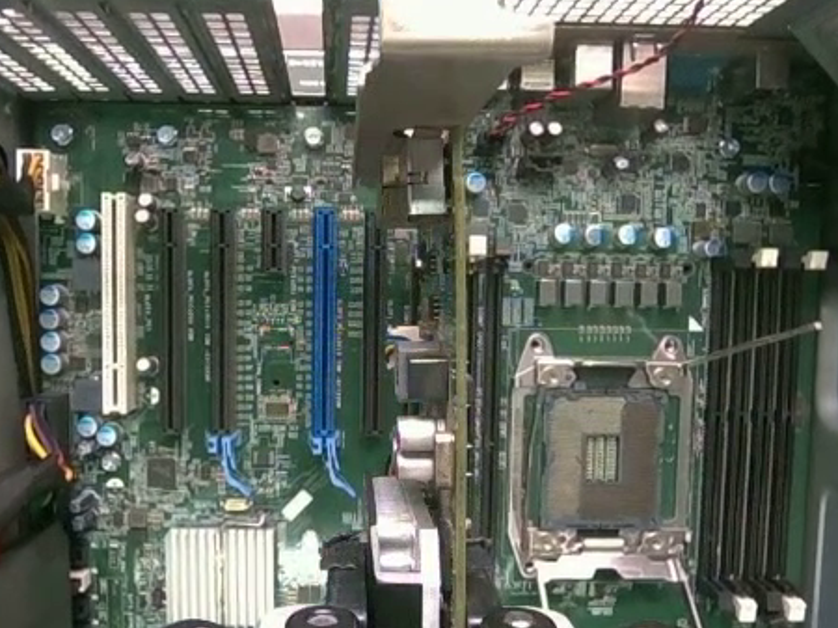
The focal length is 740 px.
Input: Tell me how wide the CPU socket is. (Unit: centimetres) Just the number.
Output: 7.7
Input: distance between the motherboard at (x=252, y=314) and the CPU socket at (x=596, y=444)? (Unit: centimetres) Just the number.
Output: 15.3
